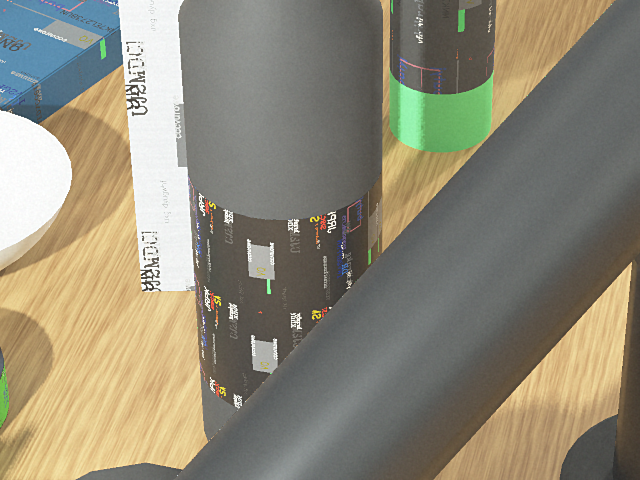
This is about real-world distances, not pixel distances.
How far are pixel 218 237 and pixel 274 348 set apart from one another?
6.1 cm

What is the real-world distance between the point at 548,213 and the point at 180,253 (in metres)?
0.433

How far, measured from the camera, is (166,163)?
1.090 m

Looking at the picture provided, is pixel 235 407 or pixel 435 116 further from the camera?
pixel 435 116

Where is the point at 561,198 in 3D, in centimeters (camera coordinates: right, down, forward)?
(8.1, -1.4, 71.9)

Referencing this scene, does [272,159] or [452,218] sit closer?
[452,218]

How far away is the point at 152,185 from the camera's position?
43.22 inches

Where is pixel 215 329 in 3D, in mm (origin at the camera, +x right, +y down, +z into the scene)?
(-48, 41, 987)

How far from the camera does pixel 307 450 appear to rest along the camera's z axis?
2.336ft

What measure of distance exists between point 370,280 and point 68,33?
606 mm

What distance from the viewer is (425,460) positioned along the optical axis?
72.3 cm

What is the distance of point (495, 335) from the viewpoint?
0.718 m

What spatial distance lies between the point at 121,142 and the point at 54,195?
100mm

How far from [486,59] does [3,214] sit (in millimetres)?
286

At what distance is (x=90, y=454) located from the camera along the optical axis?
1040 mm

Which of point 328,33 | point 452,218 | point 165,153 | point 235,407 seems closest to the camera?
point 452,218

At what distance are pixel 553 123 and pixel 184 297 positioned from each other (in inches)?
17.38

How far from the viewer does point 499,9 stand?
1.366 meters

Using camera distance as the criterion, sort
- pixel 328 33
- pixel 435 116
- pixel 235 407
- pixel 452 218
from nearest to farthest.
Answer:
pixel 452 218 < pixel 328 33 < pixel 235 407 < pixel 435 116

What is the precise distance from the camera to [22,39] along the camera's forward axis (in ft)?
4.245

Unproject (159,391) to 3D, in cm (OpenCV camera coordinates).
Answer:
(-8.1, 7.6, 107.6)

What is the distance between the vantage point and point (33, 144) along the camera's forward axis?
1.191m
